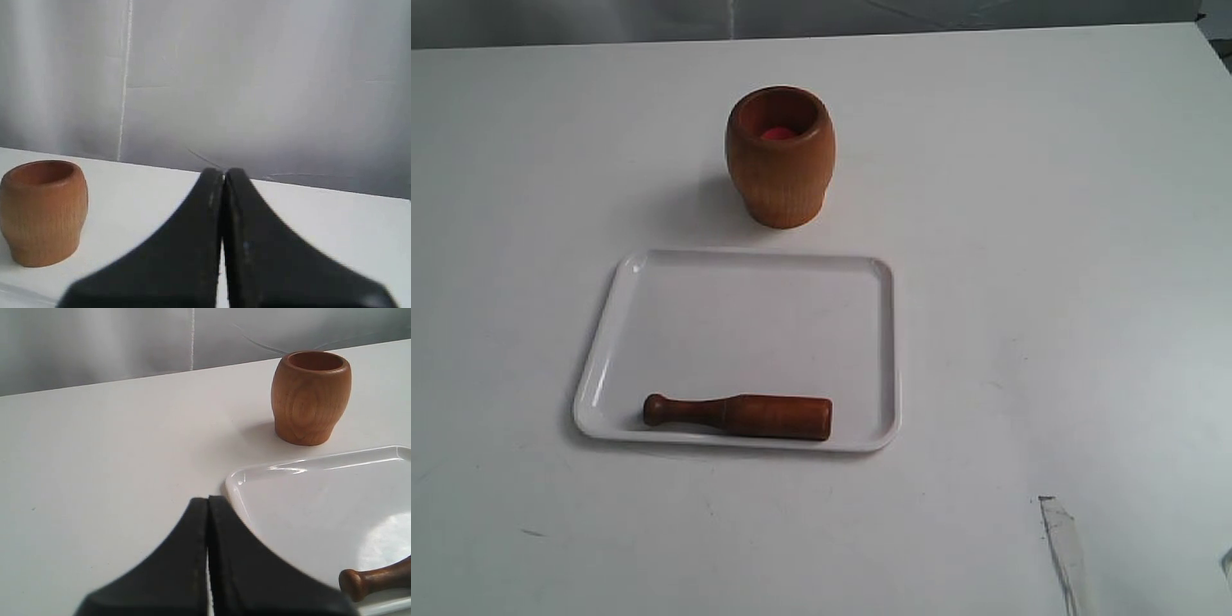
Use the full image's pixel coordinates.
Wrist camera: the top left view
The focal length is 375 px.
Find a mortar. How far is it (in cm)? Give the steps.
Location: (42, 210)
Edge pixels: (42, 161), (42, 266)
Apparent size = 266 - 161 = 105 px
Physical size ~ 13.3 cm
Distance = focal length * physical size / apparent size = 375 * 13.3 / 105 = 47.5 cm
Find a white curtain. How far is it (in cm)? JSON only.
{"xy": [280, 56], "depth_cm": 78.7}
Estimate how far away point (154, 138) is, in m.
0.873
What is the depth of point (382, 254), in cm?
53.2
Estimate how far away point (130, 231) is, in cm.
55.1
